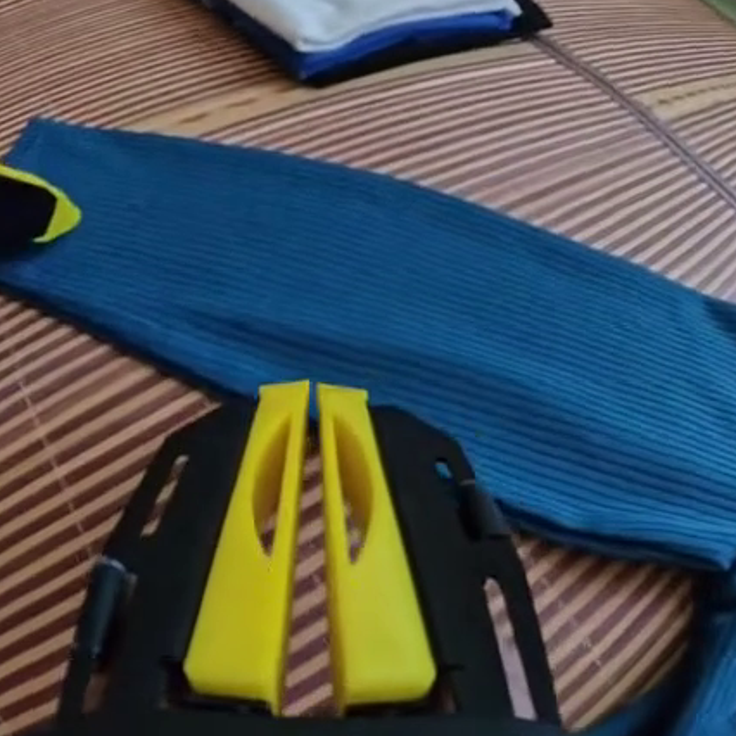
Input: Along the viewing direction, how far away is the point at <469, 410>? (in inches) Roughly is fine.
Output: Roughly 8 in.
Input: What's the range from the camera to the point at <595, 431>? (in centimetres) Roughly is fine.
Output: The depth is 21 cm.
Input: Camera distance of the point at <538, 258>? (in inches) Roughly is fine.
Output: 10 in or so.
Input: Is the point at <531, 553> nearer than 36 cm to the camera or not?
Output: yes
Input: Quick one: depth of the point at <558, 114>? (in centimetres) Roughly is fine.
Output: 36 cm.
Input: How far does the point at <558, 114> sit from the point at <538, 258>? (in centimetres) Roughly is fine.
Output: 19 cm
